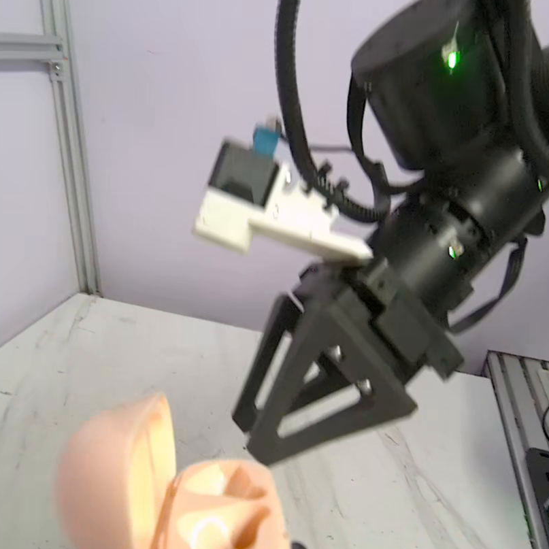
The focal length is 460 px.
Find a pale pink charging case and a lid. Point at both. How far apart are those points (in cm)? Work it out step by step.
Pale pink charging case: pixel (194, 530), depth ≈ 7.0 cm
Lid: pixel (117, 460), depth ≈ 7.1 cm
Difference in the image plane ≈ 1.6 cm
Depth difference = 7.1 - 7.0 = 0.1 cm
Straight-line distance = √(difference in the image plane² + depth difference²) = √(1.6² + 0.1²) = 1.6 cm
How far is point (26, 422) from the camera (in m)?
0.565
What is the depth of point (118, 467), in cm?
7.1
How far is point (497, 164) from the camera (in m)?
0.232
